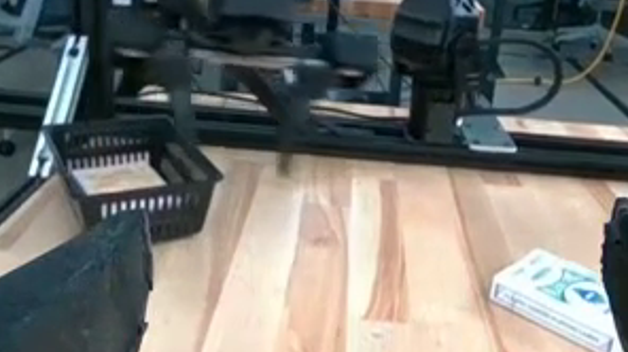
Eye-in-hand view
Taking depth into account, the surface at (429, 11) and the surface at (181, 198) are 0.30 meters apart.
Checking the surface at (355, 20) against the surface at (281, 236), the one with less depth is the surface at (281, 236).
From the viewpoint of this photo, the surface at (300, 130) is 0.73 meters away.
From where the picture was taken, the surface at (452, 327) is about 0.47 meters away.
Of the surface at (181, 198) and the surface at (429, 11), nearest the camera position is the surface at (181, 198).
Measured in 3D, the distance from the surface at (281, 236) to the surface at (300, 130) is 0.19 meters.
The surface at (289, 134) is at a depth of 0.72 meters.
